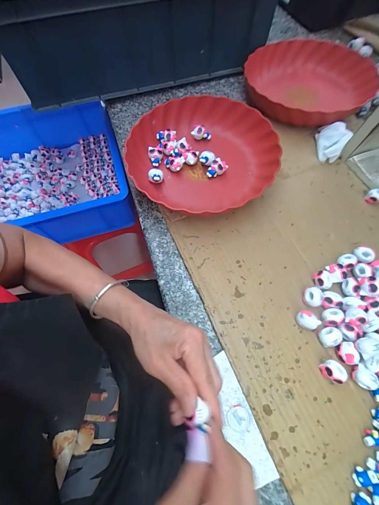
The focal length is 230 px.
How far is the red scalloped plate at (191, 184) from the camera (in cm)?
38.9
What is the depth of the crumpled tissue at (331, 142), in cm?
41.6
